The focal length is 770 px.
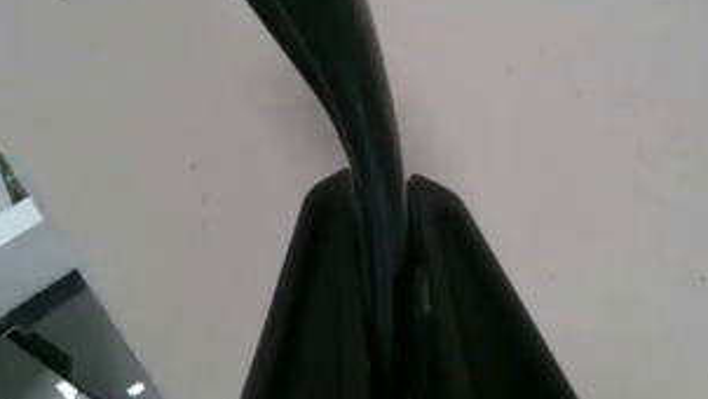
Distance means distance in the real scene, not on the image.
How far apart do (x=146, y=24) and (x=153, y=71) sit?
0.046 feet

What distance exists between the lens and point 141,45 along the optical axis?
20.5cm

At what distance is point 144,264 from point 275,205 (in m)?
0.036

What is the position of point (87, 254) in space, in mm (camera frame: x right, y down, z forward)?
(-67, 14, 187)

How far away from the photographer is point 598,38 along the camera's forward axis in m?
0.230

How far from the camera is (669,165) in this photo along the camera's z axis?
222 mm

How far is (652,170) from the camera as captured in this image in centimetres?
22.0

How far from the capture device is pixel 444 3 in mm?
225

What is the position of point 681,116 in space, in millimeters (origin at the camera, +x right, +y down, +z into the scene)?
(95, -24, 227)

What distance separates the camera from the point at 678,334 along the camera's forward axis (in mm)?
207

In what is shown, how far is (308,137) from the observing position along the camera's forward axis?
205 mm

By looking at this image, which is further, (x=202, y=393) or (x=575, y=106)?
(x=575, y=106)

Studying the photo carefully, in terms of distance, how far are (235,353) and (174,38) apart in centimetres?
8.7

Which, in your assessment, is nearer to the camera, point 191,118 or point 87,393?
point 191,118

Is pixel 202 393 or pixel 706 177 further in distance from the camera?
pixel 706 177

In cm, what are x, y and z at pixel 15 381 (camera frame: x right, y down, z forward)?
(-31.1, 16.6, 68.0)

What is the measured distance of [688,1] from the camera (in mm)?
239

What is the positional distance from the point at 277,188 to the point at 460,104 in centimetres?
5.7

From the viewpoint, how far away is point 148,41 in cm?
20.6

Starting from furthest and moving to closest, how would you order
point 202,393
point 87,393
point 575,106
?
1. point 87,393
2. point 575,106
3. point 202,393

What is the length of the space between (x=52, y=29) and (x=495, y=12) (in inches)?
4.91

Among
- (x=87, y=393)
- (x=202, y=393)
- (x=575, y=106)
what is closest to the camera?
(x=202, y=393)

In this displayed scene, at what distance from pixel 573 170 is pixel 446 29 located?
54 mm
